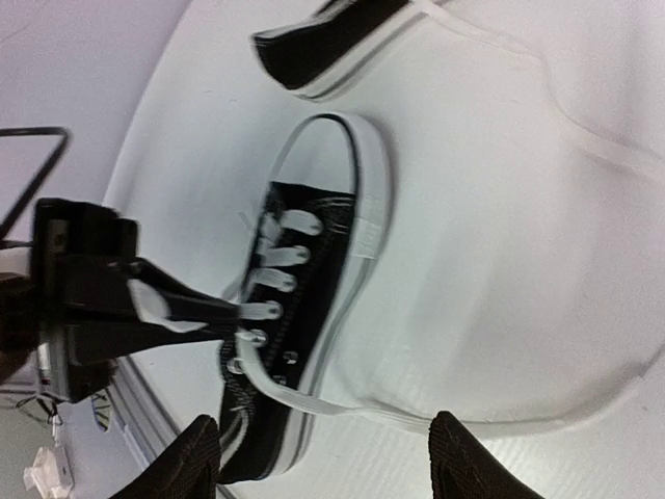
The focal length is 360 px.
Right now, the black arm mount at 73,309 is 12.3 centimetres from the gripper tips.
